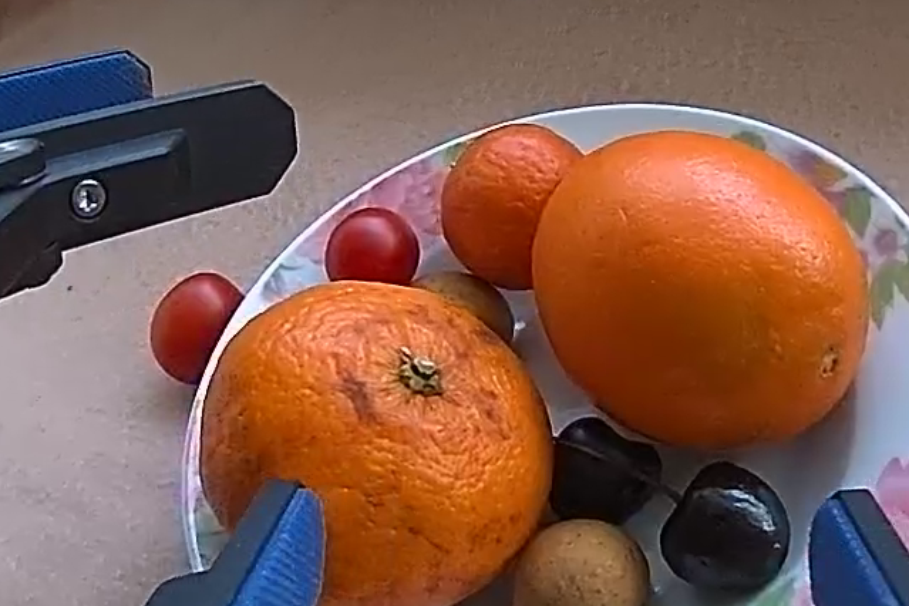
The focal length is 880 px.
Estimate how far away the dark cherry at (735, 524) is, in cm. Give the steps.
Real span ≈ 2.4 cm
Edge pixels: (699, 586), (762, 478)
Span in the image = √((762 − 699)² + (586 − 478)²) = 125 px
Distance from the camera = focal length × real span / span in the image = 880 × 2.4 / 125 = 16.9 cm
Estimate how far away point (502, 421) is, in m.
0.16
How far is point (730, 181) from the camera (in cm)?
16.6
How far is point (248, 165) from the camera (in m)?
0.13
